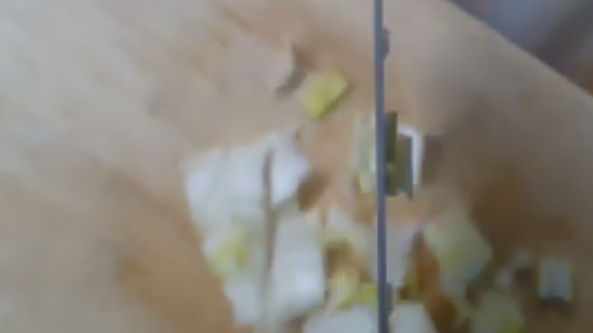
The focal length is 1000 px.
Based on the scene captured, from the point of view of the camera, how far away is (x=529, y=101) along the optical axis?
28.8cm

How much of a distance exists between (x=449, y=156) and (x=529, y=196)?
26mm

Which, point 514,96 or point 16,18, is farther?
point 16,18

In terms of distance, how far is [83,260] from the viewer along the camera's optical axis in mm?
313

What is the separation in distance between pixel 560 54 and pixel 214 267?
12.3 cm

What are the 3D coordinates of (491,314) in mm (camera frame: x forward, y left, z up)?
(292, -57, -44)

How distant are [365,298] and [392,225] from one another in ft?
0.08

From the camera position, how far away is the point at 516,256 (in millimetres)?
291

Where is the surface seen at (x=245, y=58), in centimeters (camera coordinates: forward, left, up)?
(29.8, 1.5, 3.2)

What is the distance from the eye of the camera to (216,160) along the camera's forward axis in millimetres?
302

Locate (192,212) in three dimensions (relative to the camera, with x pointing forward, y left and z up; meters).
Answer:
(0.306, 0.031, -0.014)

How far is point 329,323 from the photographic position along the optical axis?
30.0cm

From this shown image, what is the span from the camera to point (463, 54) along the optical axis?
28.9cm

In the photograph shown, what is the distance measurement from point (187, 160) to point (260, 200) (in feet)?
0.08

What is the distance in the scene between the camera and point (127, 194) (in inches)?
12.15

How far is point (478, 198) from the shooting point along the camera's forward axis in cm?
29.2

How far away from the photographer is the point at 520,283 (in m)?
0.29

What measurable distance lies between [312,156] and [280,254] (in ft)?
0.10

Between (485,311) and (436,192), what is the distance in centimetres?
3.8
